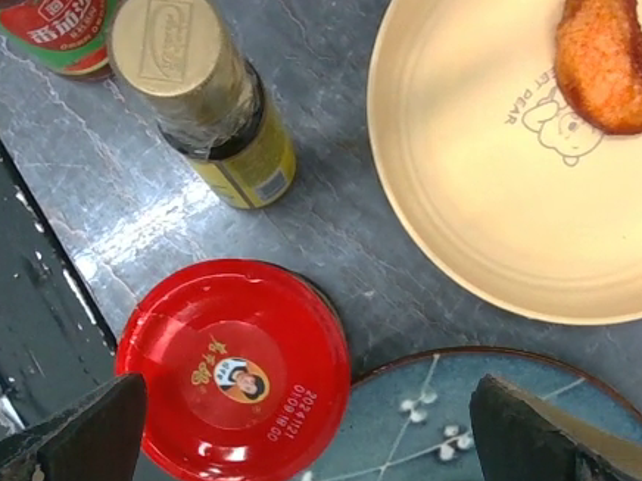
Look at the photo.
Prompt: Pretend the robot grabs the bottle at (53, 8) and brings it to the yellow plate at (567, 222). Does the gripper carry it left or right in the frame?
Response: right

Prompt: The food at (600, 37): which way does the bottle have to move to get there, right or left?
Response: right

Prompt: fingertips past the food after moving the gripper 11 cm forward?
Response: no

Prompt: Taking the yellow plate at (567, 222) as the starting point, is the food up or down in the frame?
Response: up

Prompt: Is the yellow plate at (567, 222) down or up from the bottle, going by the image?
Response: down

